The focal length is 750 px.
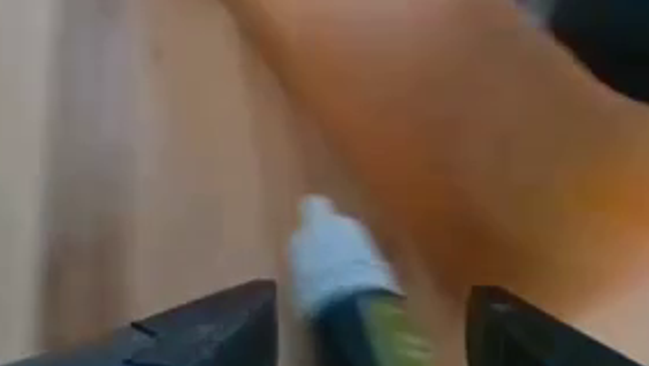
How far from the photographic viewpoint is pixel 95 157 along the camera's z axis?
0.165 m

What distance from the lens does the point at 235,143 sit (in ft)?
0.566

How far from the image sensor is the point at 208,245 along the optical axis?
0.154m

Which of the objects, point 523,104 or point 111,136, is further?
point 111,136

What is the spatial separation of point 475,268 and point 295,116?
0.059m

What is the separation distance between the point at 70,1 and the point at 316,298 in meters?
0.111

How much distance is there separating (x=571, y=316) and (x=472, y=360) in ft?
0.198

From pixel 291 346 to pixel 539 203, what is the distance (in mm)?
53

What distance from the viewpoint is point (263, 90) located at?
184 millimetres

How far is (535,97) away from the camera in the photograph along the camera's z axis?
11.9 centimetres

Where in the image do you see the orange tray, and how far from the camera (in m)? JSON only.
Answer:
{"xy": [482, 116], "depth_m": 0.131}

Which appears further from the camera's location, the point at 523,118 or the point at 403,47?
the point at 403,47

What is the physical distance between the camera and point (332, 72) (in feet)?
0.550

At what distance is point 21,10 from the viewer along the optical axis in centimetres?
19.1

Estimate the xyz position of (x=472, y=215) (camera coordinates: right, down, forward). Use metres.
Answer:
(0.028, 0.006, 0.141)

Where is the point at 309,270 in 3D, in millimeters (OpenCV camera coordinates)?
(-3, 17, 142)

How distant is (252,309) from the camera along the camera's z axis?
9.6 cm

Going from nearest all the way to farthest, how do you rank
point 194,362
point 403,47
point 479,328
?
1. point 194,362
2. point 479,328
3. point 403,47
